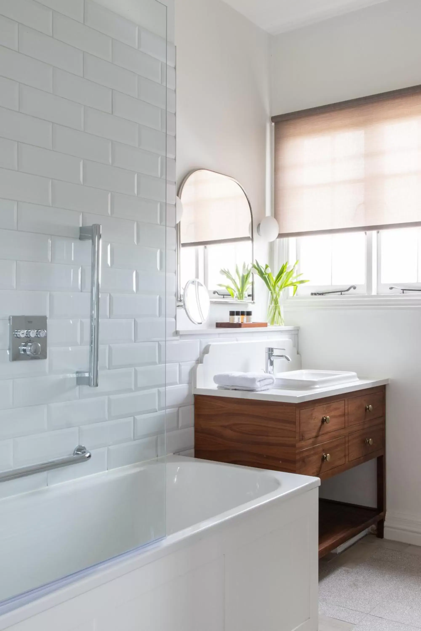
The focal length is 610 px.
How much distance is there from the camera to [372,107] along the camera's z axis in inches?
136

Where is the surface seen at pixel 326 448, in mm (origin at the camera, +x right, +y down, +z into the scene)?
(527, 607, 2799)

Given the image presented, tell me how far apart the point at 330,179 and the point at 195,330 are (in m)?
1.34

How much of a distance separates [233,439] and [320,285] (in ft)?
4.30

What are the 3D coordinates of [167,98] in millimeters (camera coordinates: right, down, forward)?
(-146, -738, 2092)

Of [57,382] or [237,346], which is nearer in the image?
[57,382]

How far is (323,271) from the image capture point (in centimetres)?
370

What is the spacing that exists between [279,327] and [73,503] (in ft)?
6.41

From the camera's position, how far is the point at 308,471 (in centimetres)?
266

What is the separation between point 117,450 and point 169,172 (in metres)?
1.45

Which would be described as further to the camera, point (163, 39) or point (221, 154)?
point (221, 154)

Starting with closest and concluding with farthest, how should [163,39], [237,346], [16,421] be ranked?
1. [16,421]
2. [163,39]
3. [237,346]

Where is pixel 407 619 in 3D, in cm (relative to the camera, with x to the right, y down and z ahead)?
(77, 119, 240)

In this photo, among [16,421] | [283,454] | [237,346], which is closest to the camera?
[16,421]

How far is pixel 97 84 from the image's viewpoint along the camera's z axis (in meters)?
1.71

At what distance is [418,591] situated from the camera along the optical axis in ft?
8.70

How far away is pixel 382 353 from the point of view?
3.39 meters

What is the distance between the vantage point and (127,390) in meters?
1.79

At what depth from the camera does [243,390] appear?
9.12 feet

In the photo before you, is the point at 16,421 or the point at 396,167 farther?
the point at 396,167

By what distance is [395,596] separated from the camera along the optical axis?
260cm

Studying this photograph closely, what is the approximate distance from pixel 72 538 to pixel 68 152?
1.06 m

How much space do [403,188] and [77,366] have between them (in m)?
2.33
